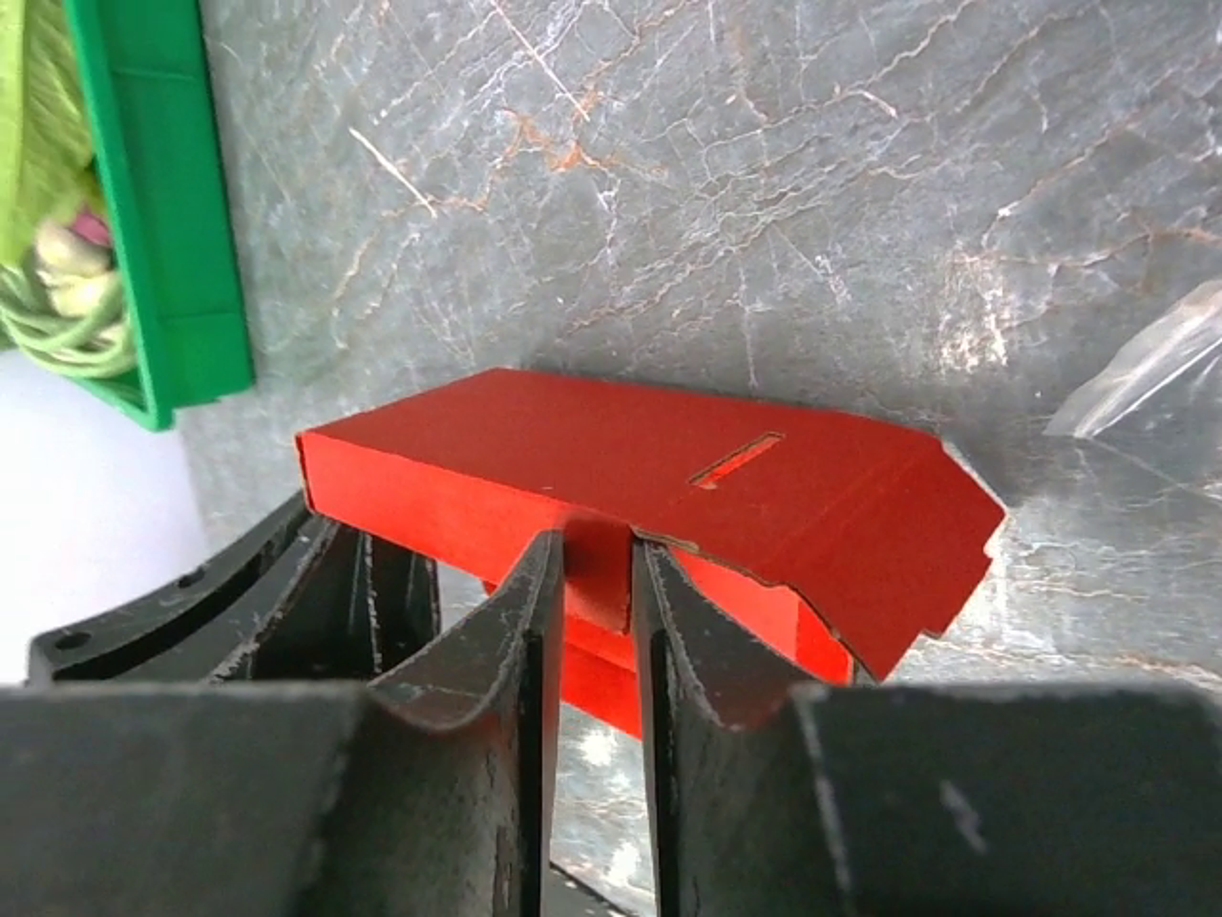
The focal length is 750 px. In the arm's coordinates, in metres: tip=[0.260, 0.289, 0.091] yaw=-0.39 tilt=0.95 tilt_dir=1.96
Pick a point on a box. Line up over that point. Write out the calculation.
Box: at (631, 447)
Going straight down, the gripper lands at: (596, 551)
Gap right in the picture ~ -0.014 m, after correcting for the viewing angle (in raw pixels, the point is right of the landing spot)
Gap up in the picture ~ 0.014 m
Picture right, in the arm's axes = (cos(yaw), sin(yaw)) = (cos(-0.39), sin(-0.39)) = (0.925, -0.380)
Picture up, in the arm's axes = (-sin(yaw), cos(yaw)) = (0.380, 0.925)
Move = gap right * picture right + gap up * picture up = -0.014 * (0.925, -0.380) + 0.014 * (0.380, 0.925) = (-0.008, 0.018) m
New position = tip + move = (0.260, 0.289) + (-0.008, 0.018) = (0.252, 0.307) m
Length of the move = sqrt((-0.008)**2 + 0.018**2) = 0.01970 m
Already lined up (within 0.02 m)? 0.01970 < 0.02, so yes
